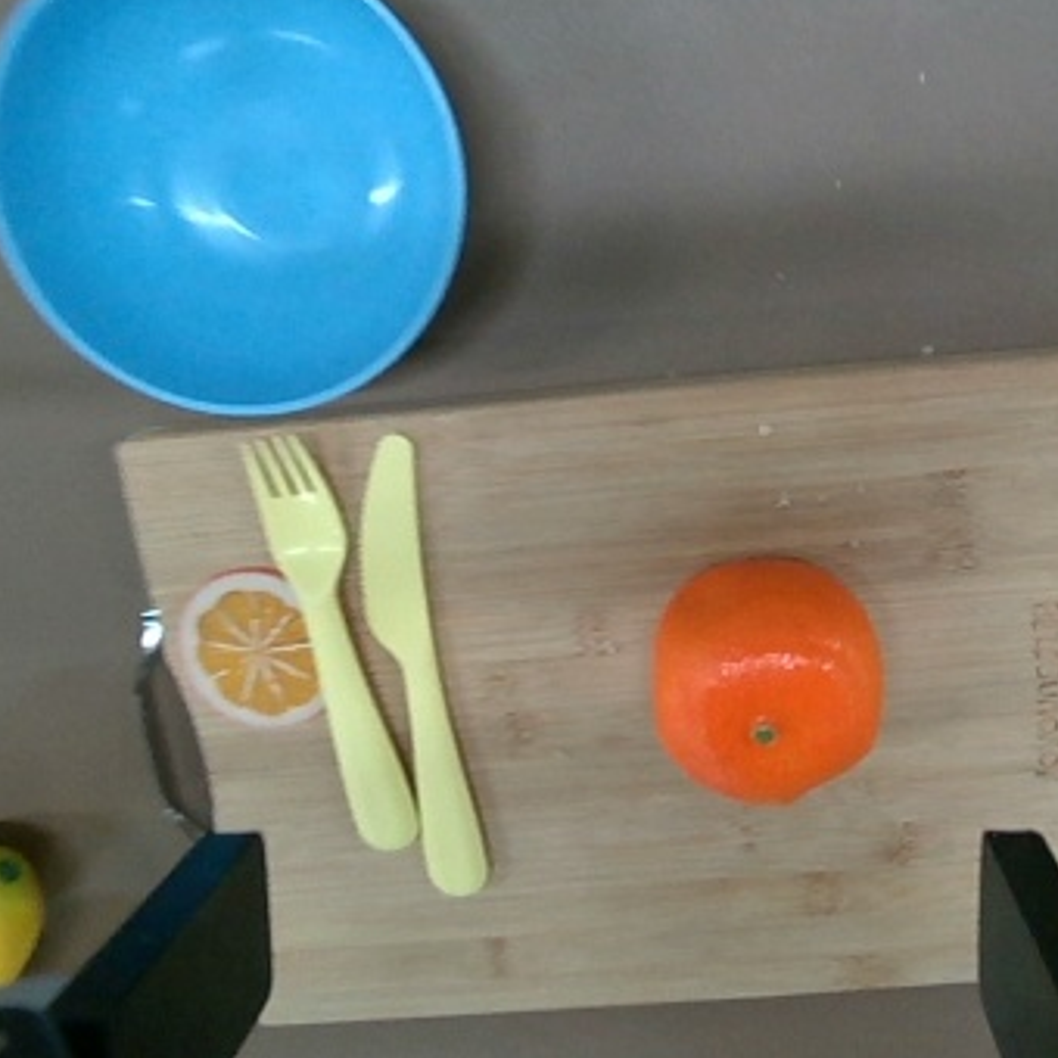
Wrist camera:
If you use the wooden cutting board at (x=944, y=499) as a reference, is the orange at (x=763, y=679) on the left or the right in the photo?
a. left
b. right
Answer: a. left
To get the wooden cutting board at (x=944, y=499) to the orange at (x=763, y=679), which way does it have to go in the frame: down or up?
a. down
b. up
Answer: a. down
if the fingers only open to 4 cm, is the orange at (x=763, y=679) narrow enough for them?
a. Yes
b. No
Answer: b. No
